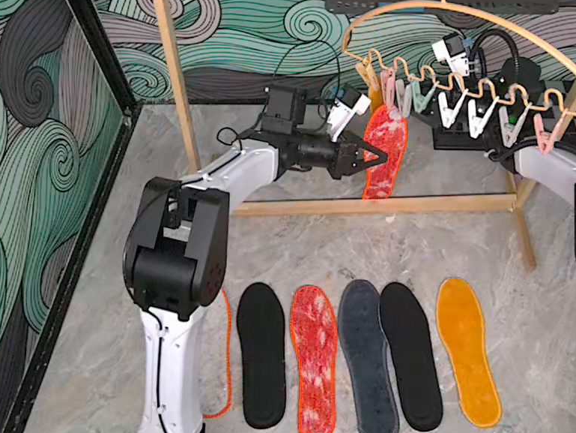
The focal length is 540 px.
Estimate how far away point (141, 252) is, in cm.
57.9
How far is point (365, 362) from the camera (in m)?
0.863
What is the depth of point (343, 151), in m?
0.861
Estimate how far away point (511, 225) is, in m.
1.034
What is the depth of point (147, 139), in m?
1.175
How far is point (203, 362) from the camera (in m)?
0.858
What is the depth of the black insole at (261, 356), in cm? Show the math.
Edge pixels: (261, 284), (261, 428)
Real size ≈ 22.7 cm
Size in pixels = 428 − 284 = 144 px
Distance from the camera = focal length × real size ÷ size in pixels = 540 × 22.7 ÷ 144 = 85.1 cm
